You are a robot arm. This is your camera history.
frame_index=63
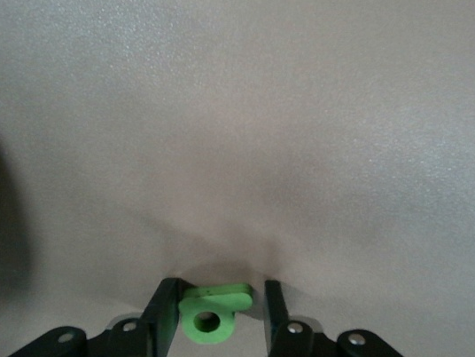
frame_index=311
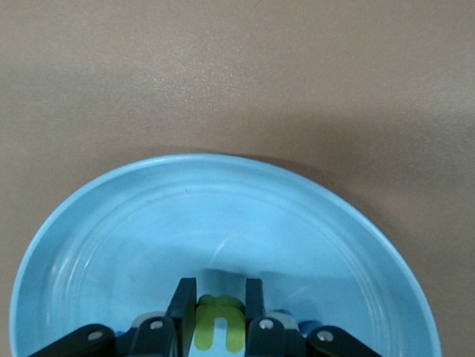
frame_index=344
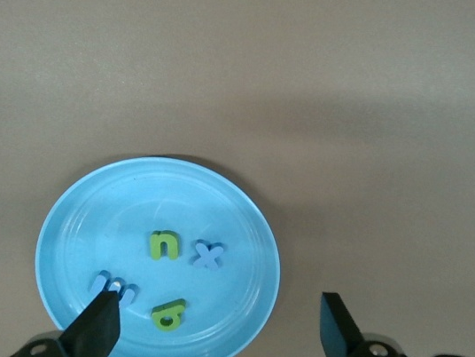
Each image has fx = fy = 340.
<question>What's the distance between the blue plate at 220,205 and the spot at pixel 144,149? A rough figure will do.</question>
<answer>0.08 m</answer>
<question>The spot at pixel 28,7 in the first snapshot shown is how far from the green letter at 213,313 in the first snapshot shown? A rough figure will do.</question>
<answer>0.15 m</answer>
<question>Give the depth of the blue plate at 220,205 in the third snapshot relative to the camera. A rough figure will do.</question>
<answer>0.29 m</answer>
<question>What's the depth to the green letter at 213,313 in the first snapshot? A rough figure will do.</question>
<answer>0.16 m</answer>
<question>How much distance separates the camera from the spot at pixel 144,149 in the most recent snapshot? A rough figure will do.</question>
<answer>0.29 m</answer>
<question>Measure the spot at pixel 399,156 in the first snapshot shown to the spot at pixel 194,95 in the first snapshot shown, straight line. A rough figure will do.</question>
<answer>0.09 m</answer>
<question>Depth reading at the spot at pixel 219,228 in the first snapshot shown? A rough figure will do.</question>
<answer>0.15 m</answer>
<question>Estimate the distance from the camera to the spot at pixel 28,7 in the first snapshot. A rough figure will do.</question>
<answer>0.13 m</answer>
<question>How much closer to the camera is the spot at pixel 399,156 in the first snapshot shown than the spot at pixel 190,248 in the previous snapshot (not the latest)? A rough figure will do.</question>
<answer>0.03 m</answer>
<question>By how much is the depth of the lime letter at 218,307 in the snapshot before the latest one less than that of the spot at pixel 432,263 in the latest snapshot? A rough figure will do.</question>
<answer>0.18 m</answer>
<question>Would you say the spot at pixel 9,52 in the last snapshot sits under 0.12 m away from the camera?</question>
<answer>nope</answer>
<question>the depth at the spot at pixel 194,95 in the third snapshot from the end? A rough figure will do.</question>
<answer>0.14 m</answer>
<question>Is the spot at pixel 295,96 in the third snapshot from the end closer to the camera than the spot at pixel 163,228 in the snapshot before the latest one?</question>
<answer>yep</answer>
